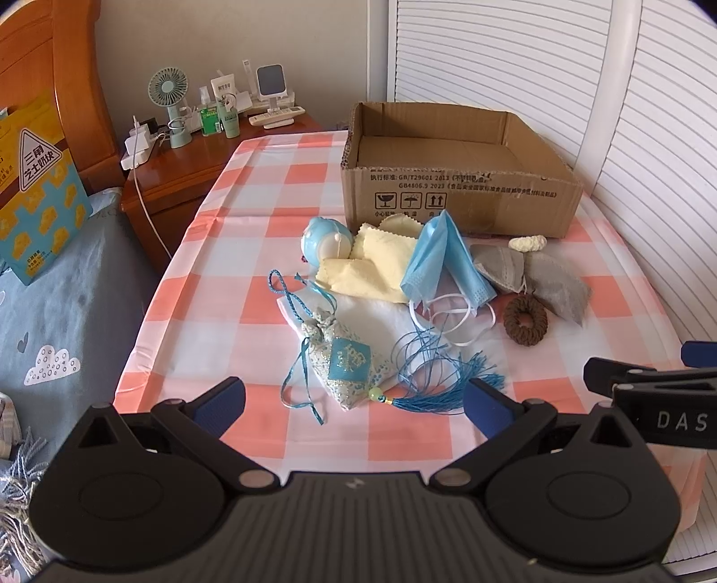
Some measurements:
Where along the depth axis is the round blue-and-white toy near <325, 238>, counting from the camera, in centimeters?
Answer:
~28.2 centimeters
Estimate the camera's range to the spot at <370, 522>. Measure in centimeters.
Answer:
~4.8 centimeters
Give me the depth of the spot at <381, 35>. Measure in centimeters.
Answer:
~82.4 centimeters
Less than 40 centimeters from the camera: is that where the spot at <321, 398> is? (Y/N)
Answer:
Y
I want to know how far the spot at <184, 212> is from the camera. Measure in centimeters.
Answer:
~63.3 centimeters
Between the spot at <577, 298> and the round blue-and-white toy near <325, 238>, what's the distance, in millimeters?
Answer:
~236 millimeters
